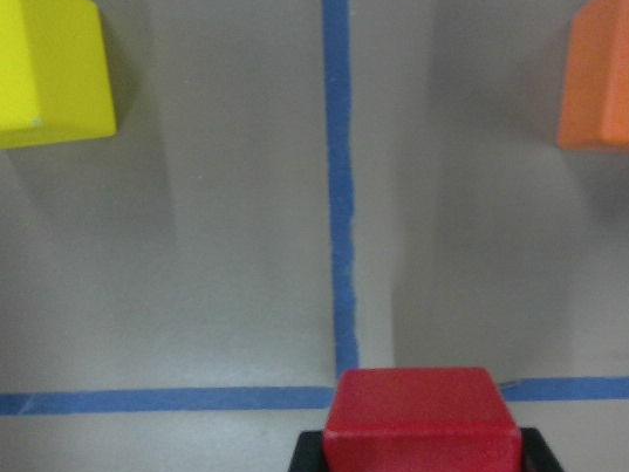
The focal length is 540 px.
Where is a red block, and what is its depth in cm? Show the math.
Position in the image: (423, 443)
Edges: (326, 455), (520, 455)
Size in pixels = 520 - 326 = 194 px
Physical size ≈ 4.8 cm
Depth = focal length * physical size / size in pixels = 540 * 4.8 / 194 = 13.4 cm
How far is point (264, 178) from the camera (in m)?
0.212
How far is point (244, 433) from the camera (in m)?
0.231
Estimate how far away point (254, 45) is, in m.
0.204
